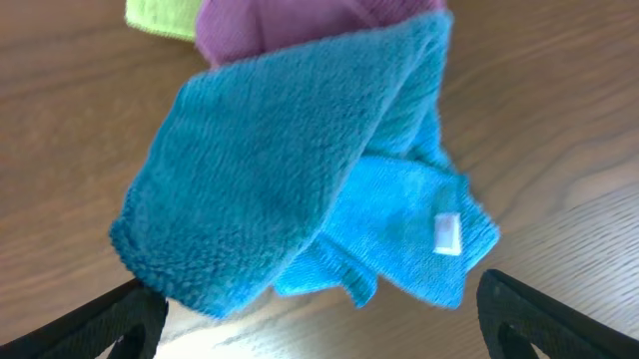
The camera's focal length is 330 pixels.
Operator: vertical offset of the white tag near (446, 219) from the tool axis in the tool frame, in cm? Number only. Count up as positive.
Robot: -3.3
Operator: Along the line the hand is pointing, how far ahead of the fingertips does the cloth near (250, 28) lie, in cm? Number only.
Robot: 12.0
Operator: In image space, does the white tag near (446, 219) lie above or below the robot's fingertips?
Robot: Above.
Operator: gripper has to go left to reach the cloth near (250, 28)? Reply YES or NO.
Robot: YES.
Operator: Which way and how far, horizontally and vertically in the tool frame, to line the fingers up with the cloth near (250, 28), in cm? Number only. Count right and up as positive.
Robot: (-3.7, 7.2)
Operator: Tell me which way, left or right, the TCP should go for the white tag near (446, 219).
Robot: right
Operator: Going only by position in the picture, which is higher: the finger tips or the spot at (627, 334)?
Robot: The finger tips.
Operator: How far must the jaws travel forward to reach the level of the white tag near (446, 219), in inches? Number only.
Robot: 3.8
